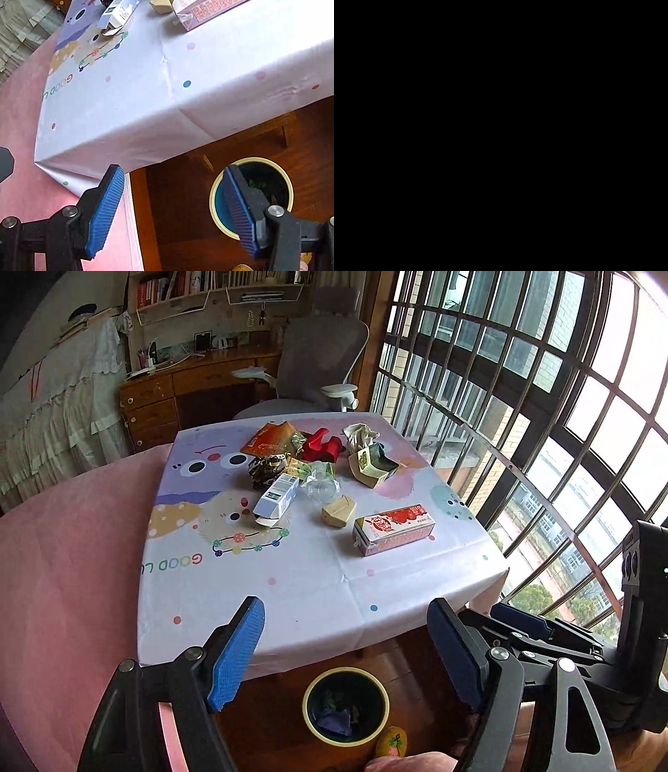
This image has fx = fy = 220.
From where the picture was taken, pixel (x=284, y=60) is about 22 cm away.
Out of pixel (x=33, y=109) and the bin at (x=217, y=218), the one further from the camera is pixel (x=33, y=109).
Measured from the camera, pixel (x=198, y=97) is 27 cm away.
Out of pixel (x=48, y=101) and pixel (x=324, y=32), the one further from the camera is pixel (x=48, y=101).
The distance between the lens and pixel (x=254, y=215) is 8 cm.
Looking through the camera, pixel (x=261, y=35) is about 24 cm away.
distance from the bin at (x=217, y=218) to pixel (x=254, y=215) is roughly 60 cm
